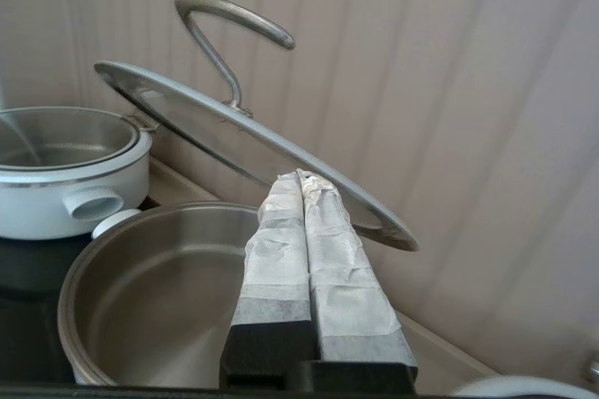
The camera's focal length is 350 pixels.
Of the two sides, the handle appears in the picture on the left.
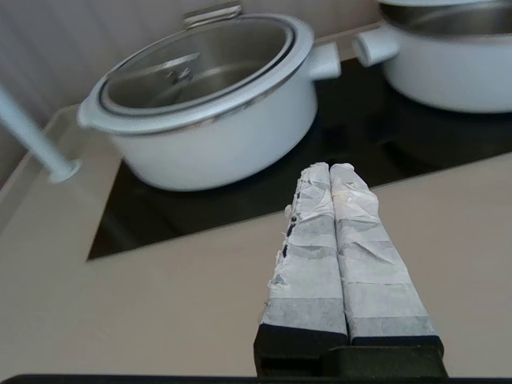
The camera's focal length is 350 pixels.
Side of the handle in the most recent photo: right.
